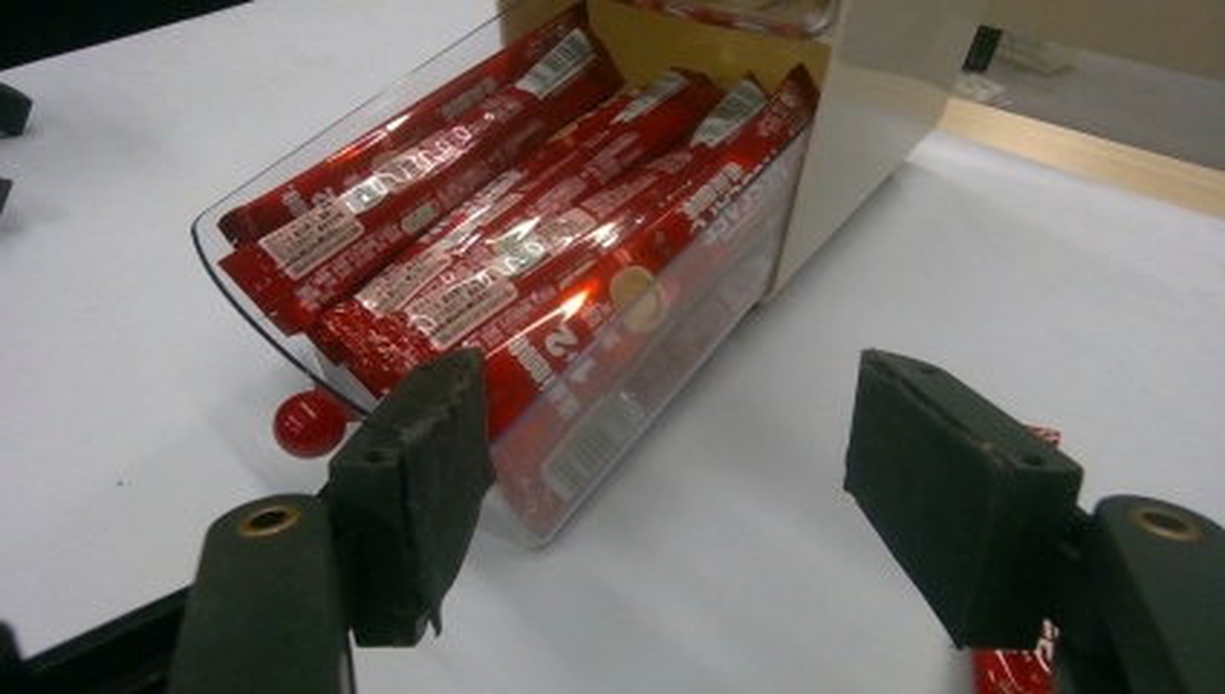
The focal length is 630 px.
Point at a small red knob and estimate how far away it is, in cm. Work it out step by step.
Position in the image: (310, 420)
Endpoints: (285, 450), (336, 399)
Size in the image = √((336 - 285)² + (450 - 399)²) = 72 px
Actual size ≈ 1.7 cm
Depth = focal length × actual size / size in the image = 630 × 1.7 / 72 = 14.9 cm
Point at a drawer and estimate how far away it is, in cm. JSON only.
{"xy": [637, 417], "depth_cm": 17.8}
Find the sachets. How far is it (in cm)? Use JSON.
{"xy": [492, 276], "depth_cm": 16.0}
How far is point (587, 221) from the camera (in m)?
0.17
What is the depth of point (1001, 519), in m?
0.07
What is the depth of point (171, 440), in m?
0.20
